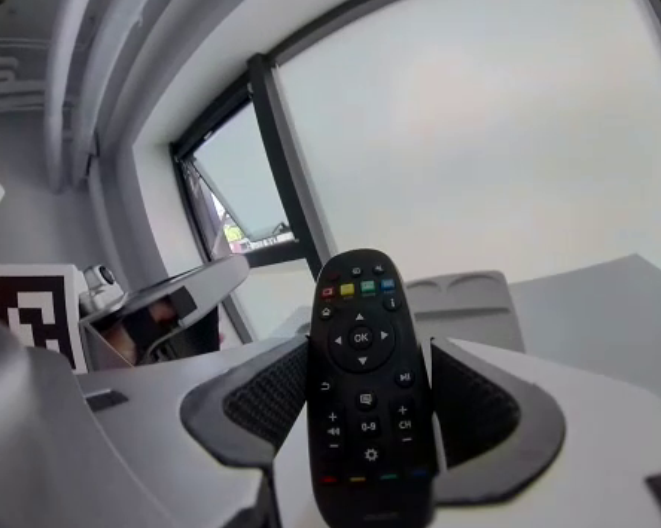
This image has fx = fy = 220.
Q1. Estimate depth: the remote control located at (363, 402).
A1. 96 millimetres.

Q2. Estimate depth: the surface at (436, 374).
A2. 98 millimetres.

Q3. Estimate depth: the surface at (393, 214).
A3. 804 millimetres.

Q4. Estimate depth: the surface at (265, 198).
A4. 1311 millimetres.

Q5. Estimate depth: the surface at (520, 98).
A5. 424 millimetres.

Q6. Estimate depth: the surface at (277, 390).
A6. 94 millimetres.

